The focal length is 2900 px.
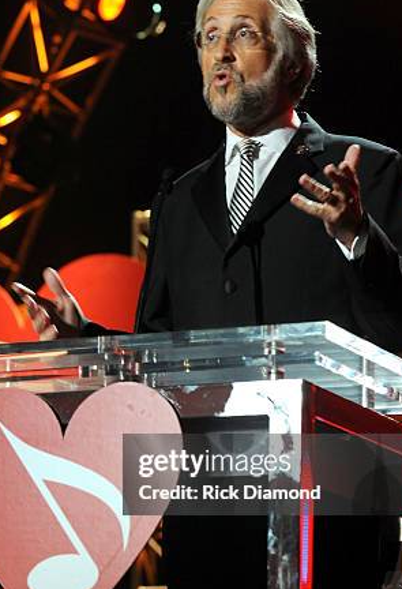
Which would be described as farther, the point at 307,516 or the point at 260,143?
the point at 260,143

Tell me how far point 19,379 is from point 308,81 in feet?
5.56

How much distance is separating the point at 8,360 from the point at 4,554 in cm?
28

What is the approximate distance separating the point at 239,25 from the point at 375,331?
2.97ft

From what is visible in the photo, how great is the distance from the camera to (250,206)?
5.15 m

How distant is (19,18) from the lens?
1263cm

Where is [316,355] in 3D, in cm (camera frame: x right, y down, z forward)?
(15, 8, 382)

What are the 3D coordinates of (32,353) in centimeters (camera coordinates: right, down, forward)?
(-24, 8, 408)

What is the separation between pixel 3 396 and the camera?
13.4 ft

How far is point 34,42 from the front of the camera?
41.5 feet

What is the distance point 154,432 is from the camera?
152 inches

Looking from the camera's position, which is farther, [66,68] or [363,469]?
[66,68]

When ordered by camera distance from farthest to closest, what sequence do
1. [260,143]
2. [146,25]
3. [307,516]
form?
1. [146,25]
2. [260,143]
3. [307,516]

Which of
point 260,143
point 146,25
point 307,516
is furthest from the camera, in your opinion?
point 146,25

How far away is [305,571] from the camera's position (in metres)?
3.66

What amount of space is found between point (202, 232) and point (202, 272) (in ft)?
0.41

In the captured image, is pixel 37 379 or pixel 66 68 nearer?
pixel 37 379

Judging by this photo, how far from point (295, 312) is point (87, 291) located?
5051 millimetres

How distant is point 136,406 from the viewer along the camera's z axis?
390cm

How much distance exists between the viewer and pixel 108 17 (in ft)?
39.4

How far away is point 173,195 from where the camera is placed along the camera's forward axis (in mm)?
5483

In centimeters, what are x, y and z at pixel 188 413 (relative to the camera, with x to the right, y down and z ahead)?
(-2, 16, 392)

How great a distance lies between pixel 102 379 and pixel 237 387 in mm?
269
